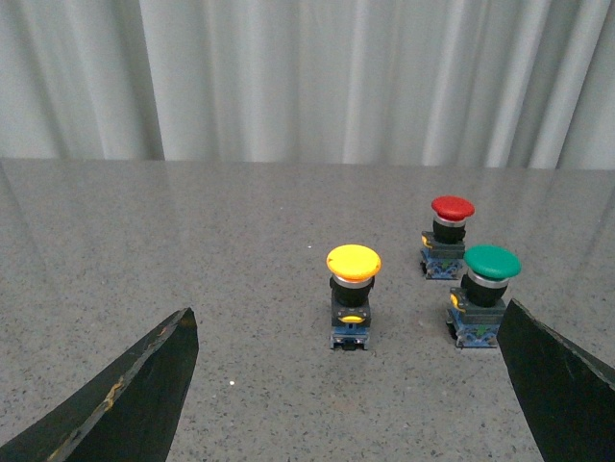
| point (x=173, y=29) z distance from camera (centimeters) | 57.0 |
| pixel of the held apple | Not in view |
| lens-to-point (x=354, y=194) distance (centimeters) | 55.9 |
